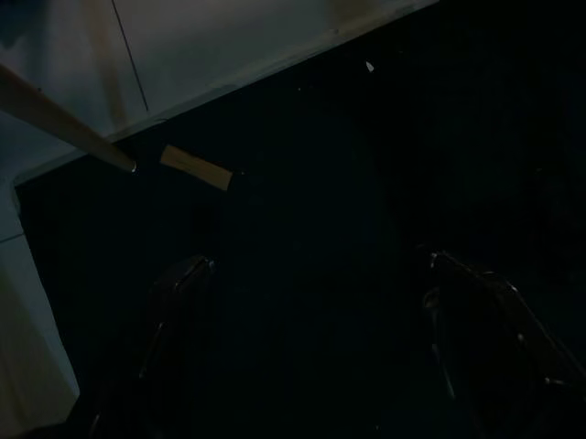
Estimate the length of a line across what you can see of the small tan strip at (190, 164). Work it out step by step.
Physical span ≈ 14.4 cm
Opposite edges: (163, 152), (229, 181)
Span in the image = √((229 - 163)² + (181 - 152)²) = 72 px
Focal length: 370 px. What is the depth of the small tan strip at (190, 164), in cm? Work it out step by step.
Depth = focal length × physical span / span in the image = 370 × 14.4 / 72 = 74.0 cm
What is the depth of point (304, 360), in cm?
69.9
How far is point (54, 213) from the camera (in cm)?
76.3
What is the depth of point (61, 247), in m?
0.77
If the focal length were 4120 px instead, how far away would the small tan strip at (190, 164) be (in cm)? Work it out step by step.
Depth = focal length × physical span / span in the image = 4120 × 14.4 / 72 = 824.0 cm
